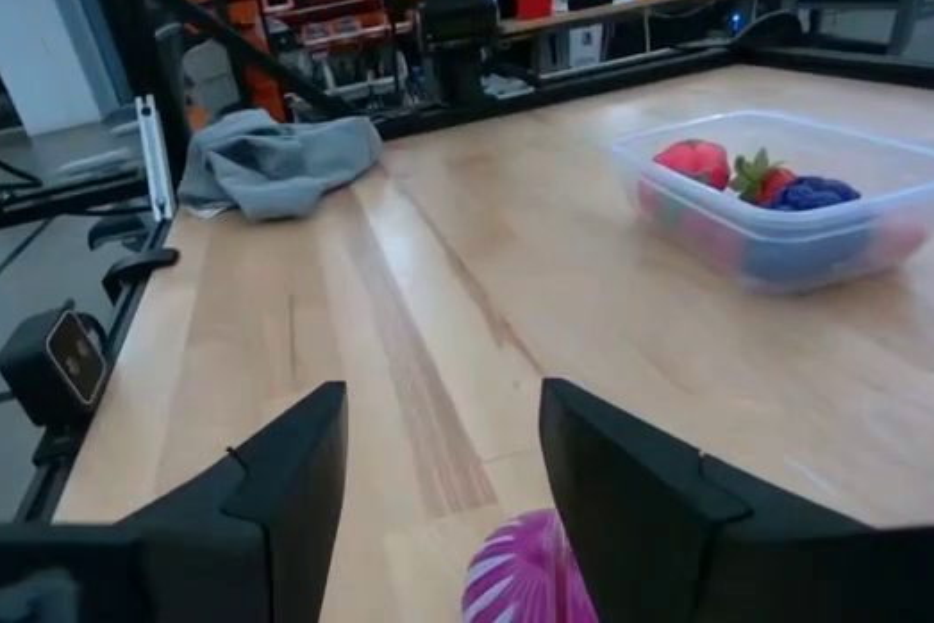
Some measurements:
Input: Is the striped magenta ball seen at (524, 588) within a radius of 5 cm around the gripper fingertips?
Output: No
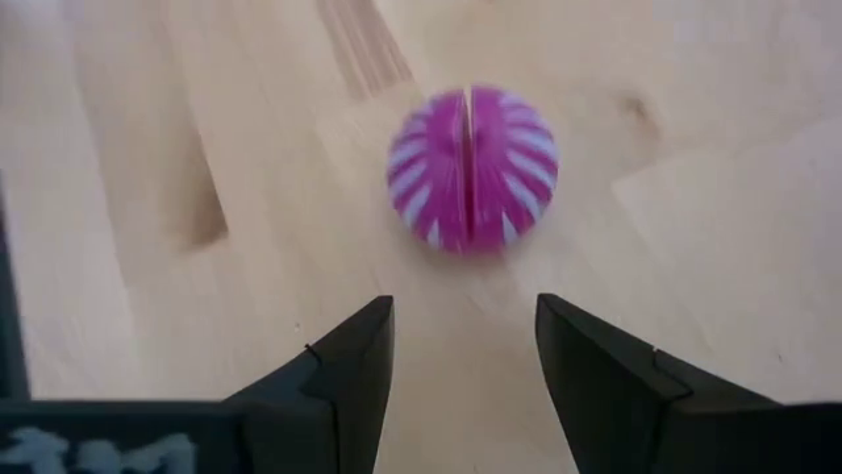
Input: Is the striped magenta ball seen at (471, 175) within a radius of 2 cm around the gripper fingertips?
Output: No
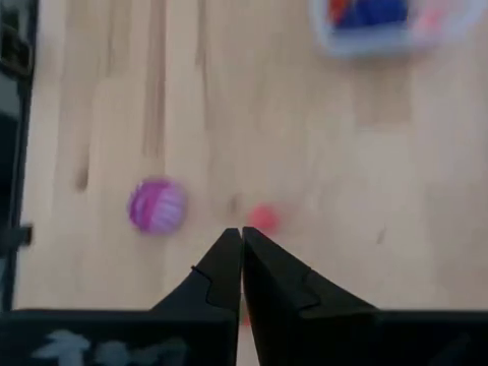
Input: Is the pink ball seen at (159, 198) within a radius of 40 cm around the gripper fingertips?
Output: Yes
